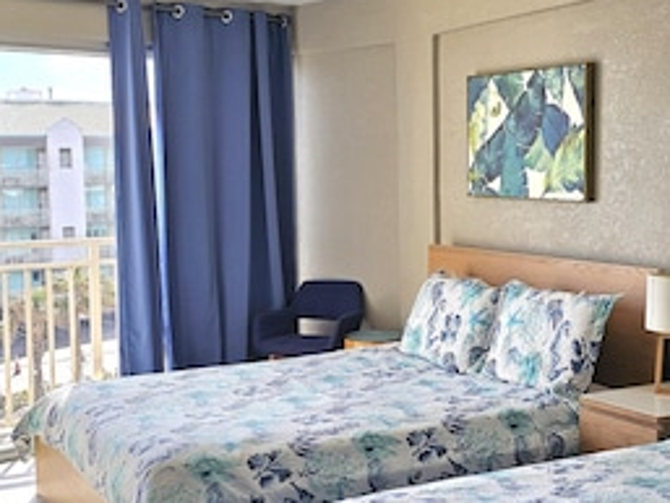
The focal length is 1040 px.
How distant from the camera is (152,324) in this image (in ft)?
18.5

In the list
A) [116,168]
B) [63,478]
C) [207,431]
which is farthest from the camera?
[116,168]

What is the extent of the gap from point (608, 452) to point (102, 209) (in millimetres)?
3398

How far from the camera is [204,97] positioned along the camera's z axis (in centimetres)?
581

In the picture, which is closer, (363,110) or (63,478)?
(63,478)

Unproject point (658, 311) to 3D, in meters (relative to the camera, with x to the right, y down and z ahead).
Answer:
(1.18, 0.22, 3.78)

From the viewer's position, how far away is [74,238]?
5794 millimetres

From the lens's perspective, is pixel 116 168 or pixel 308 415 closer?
pixel 308 415

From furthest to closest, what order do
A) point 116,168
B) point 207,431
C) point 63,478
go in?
point 116,168
point 63,478
point 207,431

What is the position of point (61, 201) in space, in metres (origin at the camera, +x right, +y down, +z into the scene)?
(-1.50, -0.27, 5.73)

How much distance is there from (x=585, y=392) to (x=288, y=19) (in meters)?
3.08

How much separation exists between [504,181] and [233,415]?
1852 mm

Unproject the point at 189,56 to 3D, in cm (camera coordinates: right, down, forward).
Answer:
(-80, -108, 573)

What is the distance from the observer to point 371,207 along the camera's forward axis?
232 inches

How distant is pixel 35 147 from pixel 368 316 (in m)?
2.06

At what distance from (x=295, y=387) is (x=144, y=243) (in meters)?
1.65

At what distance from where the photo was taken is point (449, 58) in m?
5.26

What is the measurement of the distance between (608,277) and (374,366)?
1.10 meters

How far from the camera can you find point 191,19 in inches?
225

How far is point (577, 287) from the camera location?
4.49 metres

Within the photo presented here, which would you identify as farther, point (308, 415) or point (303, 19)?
point (303, 19)

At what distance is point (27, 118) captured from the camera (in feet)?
18.0

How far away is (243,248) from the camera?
5.93 meters
